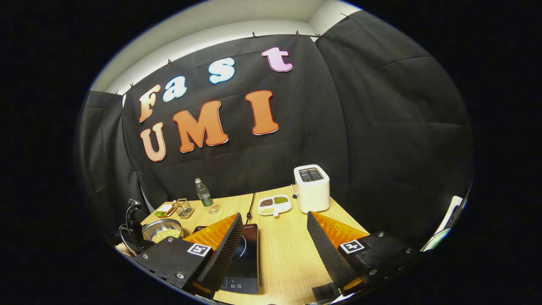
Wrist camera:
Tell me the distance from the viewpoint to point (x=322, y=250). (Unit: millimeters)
82 millimeters or so.
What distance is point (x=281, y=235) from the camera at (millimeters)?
It's 377 millimeters away.
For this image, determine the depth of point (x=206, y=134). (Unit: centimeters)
Somewhere near 76.6 centimeters.
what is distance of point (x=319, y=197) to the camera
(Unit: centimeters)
Roughly 42.5 centimeters.
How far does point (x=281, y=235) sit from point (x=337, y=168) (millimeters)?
I get 661 millimeters.
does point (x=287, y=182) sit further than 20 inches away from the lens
Yes
